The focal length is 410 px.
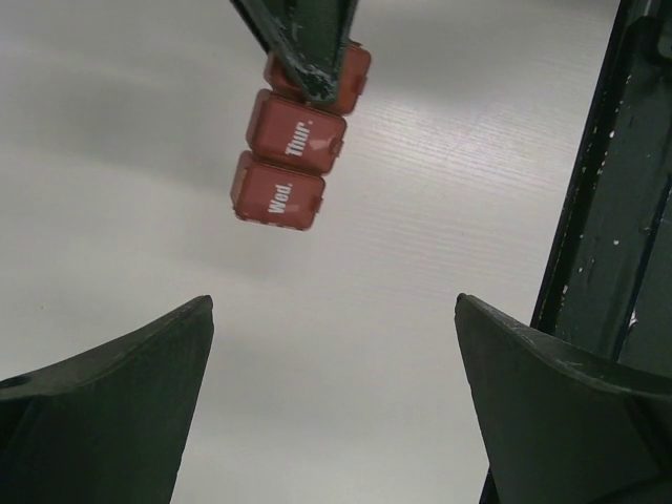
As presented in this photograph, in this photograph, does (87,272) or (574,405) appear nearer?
(574,405)

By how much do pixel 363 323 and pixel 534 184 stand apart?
187mm

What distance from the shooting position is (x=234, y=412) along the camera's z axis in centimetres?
35.4

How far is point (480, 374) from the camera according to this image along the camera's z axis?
0.12m

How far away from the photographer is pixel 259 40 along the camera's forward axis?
0.578 feet

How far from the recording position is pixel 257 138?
172 millimetres

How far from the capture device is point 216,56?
1.090 feet

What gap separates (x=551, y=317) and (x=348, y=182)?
0.21 metres

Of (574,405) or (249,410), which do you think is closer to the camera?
(574,405)

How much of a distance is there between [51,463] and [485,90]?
362 millimetres

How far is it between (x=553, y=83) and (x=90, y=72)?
38.2 centimetres

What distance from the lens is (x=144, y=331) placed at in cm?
11.1

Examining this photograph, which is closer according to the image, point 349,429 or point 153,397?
point 153,397

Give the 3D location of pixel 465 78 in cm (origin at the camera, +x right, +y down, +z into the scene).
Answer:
(10.4, -14.6, 33.7)

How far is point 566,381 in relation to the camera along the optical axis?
0.08 metres

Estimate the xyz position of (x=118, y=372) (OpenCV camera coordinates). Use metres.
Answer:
(-0.047, 0.025, 0.087)

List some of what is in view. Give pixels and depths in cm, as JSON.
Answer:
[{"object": "box", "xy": [294, 142], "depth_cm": 17.7}]

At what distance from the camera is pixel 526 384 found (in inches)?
3.62
